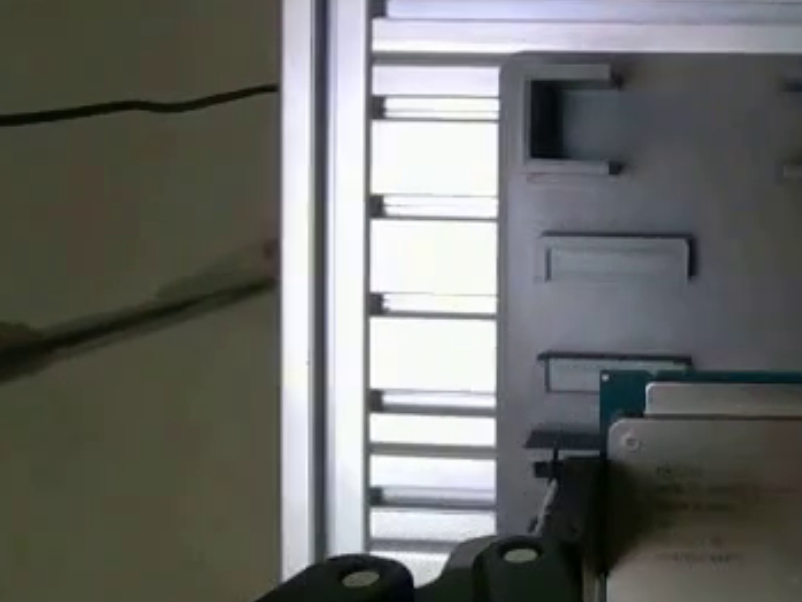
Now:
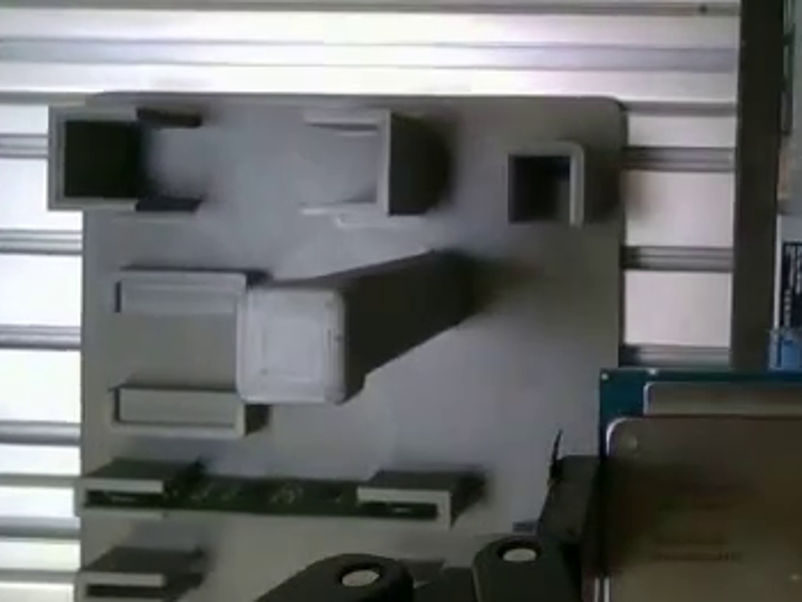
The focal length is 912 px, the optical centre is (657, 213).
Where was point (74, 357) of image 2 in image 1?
[484, 326]
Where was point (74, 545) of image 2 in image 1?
[485, 517]
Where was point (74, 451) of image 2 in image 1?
[484, 421]
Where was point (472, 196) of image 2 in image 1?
out of view
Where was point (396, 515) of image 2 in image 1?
out of view
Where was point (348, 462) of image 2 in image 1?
hidden
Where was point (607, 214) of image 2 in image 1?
out of view
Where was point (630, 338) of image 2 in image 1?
out of view
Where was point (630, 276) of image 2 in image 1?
out of view
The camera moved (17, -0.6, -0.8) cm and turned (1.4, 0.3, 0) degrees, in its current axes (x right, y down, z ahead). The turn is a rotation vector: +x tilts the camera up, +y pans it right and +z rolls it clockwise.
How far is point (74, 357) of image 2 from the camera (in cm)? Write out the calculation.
Match in image 1: (484, 326)
Lens distortion: small
Corrected for the turn = (484, 326) rotated by (-1.4, -0.3, 0) degrees = (478, 349)
Parallax in x = 478 - 74 = 404 px
Pixels from centre = 478 - 657 = -179 px
Depth = (focal length × move right - pixels from centre × move ahead) / parallax = (912 × 17 - (-179) × (-0.8)) / 404 = (15504 - 143.2) / 404 = 15360.8 / 404 = 38.0 cm
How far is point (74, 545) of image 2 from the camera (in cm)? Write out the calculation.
Match in image 1: (485, 517)
Lens distortion: too large to triangulate
Estimated depth ≈ 37.4 cm
